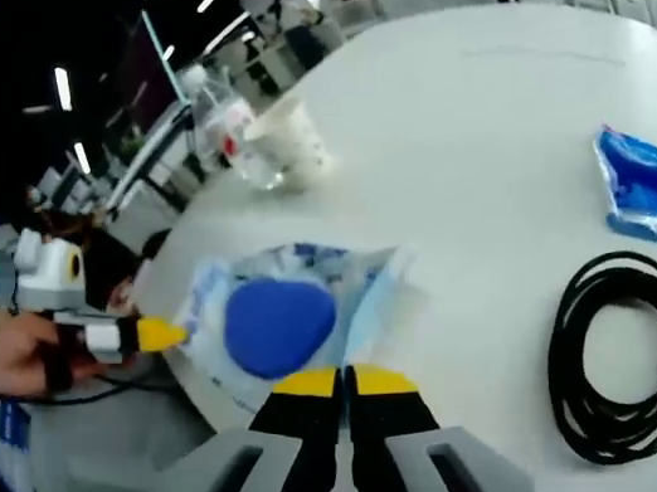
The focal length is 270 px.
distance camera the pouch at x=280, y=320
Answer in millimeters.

181 mm.

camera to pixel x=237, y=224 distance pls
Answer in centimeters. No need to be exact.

32 cm.

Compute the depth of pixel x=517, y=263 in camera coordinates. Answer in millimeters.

127 mm.

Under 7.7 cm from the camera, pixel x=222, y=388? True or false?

False.

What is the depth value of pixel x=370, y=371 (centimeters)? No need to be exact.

9 cm.

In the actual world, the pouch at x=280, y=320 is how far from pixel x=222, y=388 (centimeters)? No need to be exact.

8 cm.

